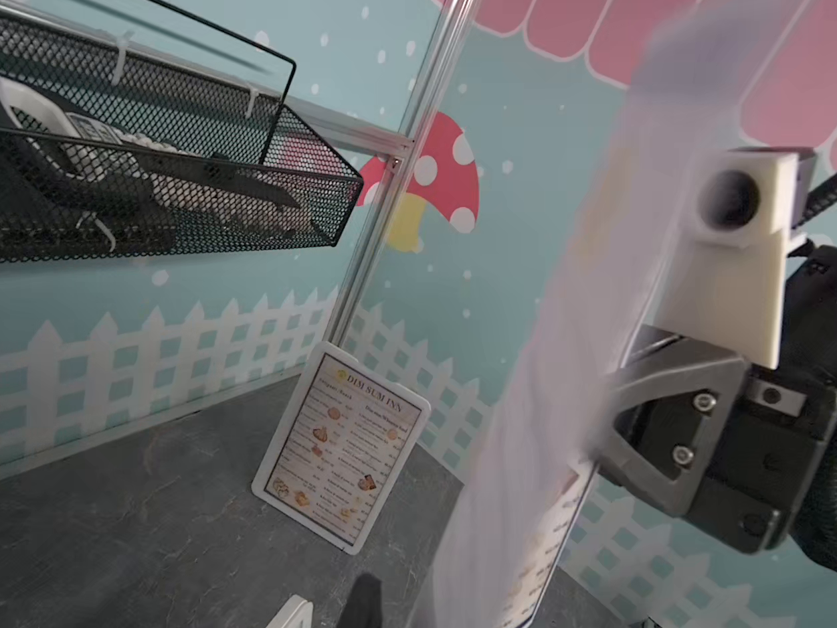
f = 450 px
Side to side, the width of the menu at pixel (x=357, y=416) is about 14.4 cm.
